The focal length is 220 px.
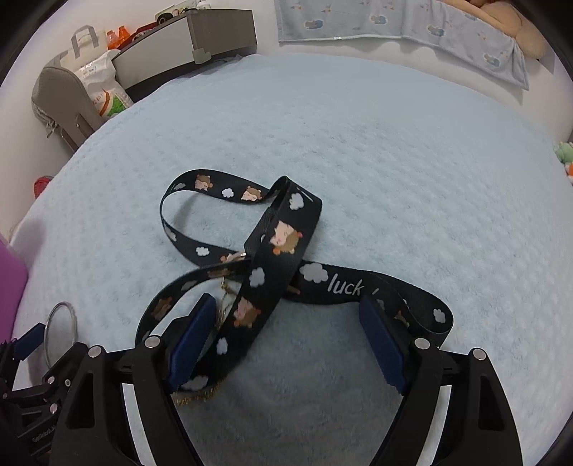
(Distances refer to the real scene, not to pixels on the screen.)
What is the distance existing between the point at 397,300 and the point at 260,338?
68 mm

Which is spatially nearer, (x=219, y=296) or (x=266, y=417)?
(x=266, y=417)

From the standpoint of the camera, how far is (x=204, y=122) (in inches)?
9.83

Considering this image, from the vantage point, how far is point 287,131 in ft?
0.677

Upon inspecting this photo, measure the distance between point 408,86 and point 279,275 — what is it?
0.511m

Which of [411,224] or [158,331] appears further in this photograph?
[411,224]

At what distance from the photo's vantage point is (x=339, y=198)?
5.76 inches

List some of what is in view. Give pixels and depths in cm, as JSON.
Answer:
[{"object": "black lanyard", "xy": [272, 258], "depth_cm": 8.9}]

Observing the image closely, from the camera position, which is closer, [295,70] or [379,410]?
[379,410]

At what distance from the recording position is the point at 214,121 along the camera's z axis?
0.805ft

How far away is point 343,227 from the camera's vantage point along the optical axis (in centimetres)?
13.2

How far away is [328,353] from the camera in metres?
0.090

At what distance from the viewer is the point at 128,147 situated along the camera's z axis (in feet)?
0.827

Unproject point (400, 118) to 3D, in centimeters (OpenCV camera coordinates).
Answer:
(14.6, -16.5, 22.4)

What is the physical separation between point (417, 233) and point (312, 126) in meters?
0.157

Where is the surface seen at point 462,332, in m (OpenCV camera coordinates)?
(0.097, 0.049, 0.086)

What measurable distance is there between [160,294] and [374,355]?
0.105m

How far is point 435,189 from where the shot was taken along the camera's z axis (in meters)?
0.147
